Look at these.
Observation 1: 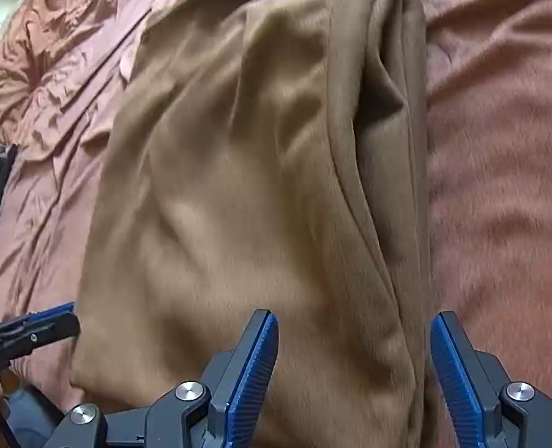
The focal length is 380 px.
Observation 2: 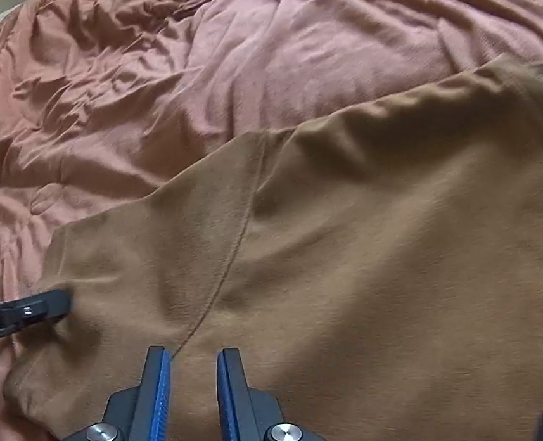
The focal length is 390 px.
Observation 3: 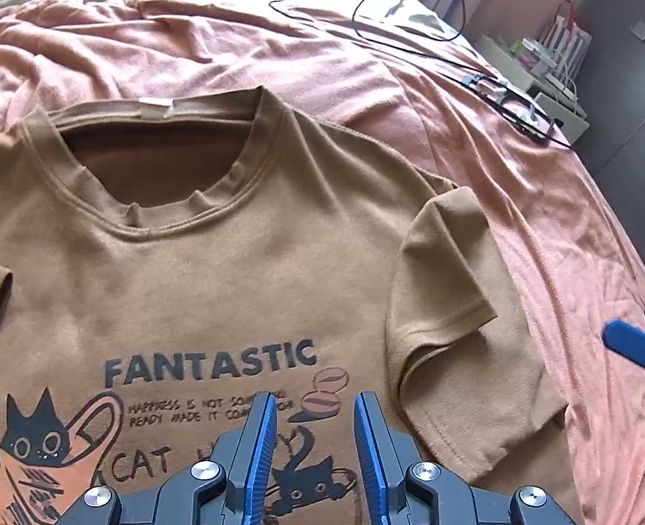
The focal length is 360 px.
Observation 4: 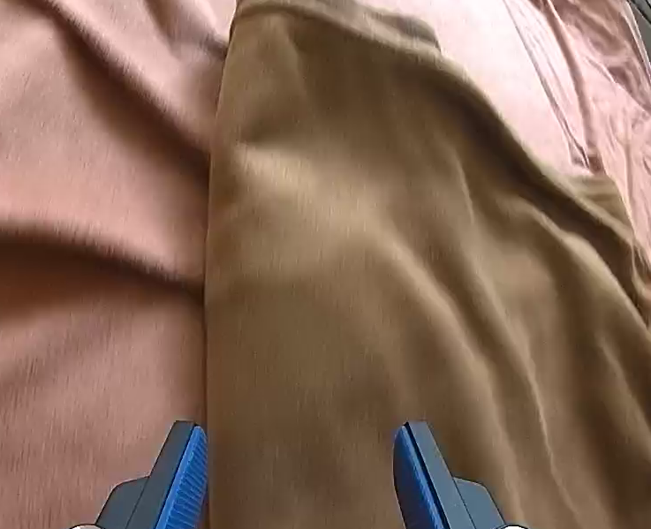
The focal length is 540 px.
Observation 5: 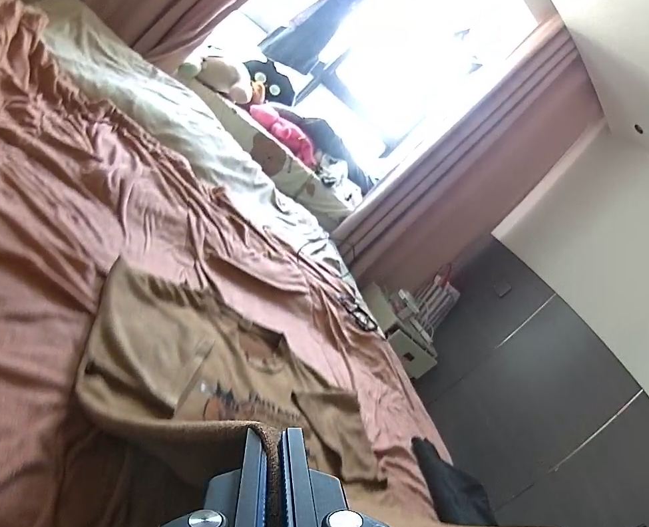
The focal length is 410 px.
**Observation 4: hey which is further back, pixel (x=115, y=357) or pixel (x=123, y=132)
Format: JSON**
{"answer": "pixel (x=123, y=132)"}

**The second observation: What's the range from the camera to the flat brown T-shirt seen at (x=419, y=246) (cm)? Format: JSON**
{"answer_cm": 17.5}

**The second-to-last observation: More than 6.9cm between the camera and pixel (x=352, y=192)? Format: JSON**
{"answer": true}

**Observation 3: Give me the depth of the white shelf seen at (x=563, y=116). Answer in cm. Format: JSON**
{"answer_cm": 106.4}

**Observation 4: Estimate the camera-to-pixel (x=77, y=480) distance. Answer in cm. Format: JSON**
{"answer_cm": 11.1}

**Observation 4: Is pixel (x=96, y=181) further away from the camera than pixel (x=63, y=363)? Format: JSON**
{"answer": true}

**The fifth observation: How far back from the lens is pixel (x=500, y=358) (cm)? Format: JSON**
{"answer_cm": 193.8}

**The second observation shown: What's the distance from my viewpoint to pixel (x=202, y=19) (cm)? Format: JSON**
{"answer_cm": 43.0}

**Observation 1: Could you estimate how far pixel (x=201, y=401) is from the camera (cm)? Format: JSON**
{"answer_cm": 7.5}

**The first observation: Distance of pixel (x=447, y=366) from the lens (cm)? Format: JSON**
{"answer_cm": 8.6}

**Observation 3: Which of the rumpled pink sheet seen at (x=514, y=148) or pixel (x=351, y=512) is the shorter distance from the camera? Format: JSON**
{"answer": "pixel (x=351, y=512)"}

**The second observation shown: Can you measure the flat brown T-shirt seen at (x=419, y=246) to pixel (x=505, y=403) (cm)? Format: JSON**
{"answer_cm": 8.2}

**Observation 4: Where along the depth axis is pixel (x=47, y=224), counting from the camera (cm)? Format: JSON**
{"answer_cm": 12.2}

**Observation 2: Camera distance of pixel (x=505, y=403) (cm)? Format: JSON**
{"answer_cm": 12.1}

